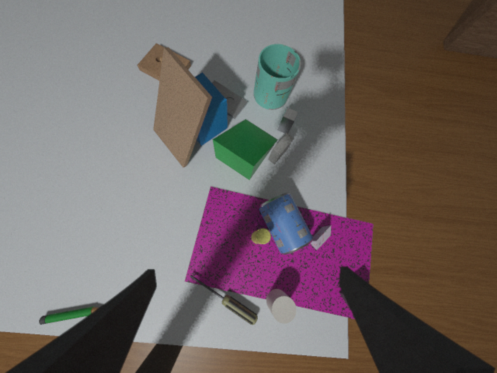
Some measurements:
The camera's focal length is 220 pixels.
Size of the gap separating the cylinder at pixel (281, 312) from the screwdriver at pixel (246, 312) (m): 0.026m
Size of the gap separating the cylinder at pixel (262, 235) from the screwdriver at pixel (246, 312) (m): 0.115m
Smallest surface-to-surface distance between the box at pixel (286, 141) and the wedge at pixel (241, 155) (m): 0.007m
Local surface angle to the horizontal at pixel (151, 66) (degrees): 0°
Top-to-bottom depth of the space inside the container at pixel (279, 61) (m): 0.107m
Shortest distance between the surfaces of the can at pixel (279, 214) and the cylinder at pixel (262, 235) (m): 0.011m
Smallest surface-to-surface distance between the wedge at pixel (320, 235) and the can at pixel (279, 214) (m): 0.007m
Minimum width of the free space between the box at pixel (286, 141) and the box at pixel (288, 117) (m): 0.035m
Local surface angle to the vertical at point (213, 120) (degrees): 0°
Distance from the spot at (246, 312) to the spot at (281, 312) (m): 0.074m
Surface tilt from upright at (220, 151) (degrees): 0°
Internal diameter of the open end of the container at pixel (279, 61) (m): 0.087m
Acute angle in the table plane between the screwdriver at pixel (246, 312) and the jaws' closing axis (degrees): 33°
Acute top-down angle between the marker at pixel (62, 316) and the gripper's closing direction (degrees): 8°
